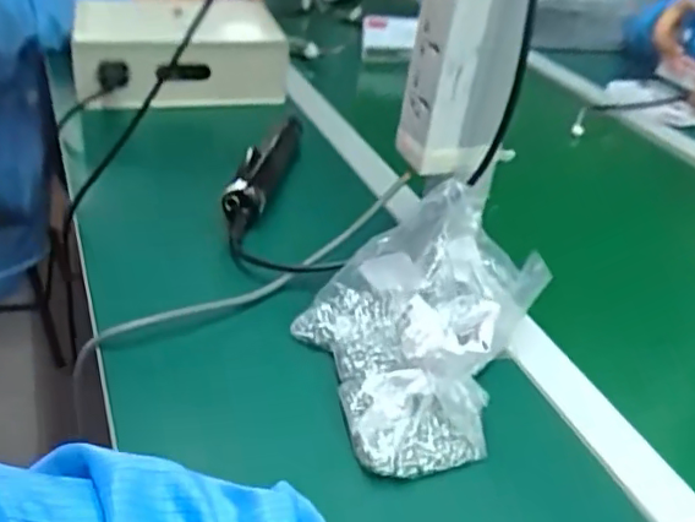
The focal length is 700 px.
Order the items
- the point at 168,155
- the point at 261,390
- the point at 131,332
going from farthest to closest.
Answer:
the point at 168,155 → the point at 261,390 → the point at 131,332

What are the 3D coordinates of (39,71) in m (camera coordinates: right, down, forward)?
(-0.508, -0.312, 1.124)

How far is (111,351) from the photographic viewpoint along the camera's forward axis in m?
0.508

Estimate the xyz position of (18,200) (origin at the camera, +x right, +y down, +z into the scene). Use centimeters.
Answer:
(-64.5, -11.9, 133.5)

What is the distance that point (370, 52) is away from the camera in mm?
1156

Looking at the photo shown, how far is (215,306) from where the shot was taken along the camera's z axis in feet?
1.780

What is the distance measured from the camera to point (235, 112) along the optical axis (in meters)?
0.874

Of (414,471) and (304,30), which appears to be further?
(304,30)

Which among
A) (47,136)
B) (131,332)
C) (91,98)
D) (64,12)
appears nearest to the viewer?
(131,332)

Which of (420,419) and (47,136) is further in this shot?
(47,136)

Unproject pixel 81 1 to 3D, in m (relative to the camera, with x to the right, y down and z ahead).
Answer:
(-0.441, -0.429, 1.133)

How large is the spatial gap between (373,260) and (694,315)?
52.9cm

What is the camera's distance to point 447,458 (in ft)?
1.474

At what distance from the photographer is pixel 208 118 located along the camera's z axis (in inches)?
33.21

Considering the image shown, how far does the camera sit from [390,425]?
0.446 metres

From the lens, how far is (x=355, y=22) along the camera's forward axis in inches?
53.92

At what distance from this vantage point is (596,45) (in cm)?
129.6

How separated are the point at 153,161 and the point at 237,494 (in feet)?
1.673

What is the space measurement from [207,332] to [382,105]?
0.808 meters

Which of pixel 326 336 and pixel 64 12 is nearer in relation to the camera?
pixel 326 336

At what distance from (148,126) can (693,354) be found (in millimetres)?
719

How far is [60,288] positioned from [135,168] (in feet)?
2.881

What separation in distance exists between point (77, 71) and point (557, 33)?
80.3cm
